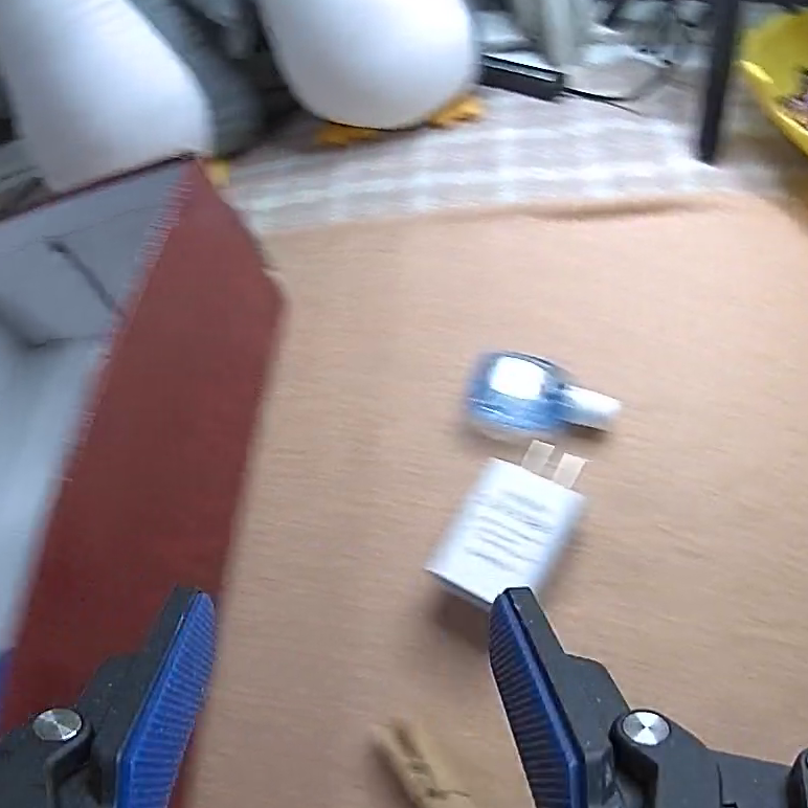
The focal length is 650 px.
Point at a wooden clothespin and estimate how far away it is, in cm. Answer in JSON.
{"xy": [433, 794], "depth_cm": 18.7}
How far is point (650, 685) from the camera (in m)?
0.189
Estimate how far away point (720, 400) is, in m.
0.229
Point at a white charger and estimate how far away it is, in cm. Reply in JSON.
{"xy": [510, 531], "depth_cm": 21.0}
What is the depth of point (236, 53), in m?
0.359
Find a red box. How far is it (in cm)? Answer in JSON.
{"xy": [159, 463], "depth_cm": 21.7}
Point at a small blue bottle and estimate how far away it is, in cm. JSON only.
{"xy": [531, 395], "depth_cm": 24.4}
